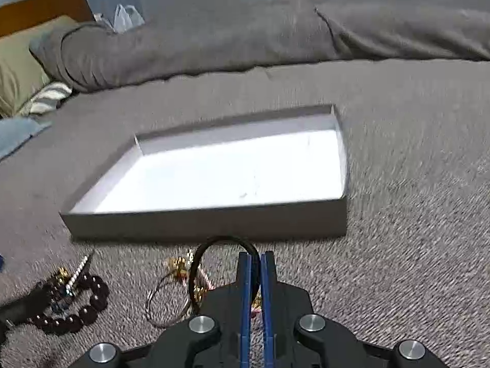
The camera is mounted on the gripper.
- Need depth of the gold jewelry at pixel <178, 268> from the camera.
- 24.0 cm.
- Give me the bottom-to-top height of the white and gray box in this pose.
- 3.2 cm.
